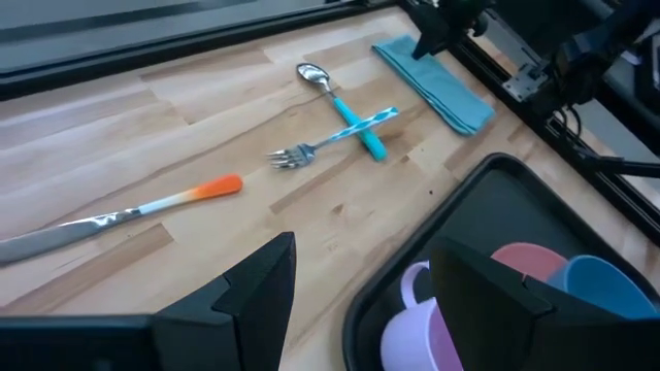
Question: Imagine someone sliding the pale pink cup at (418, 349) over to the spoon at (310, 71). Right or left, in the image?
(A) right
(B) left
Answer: B

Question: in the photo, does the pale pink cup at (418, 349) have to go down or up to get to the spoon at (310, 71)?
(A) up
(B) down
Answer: A

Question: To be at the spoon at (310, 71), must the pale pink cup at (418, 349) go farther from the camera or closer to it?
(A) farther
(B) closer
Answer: A

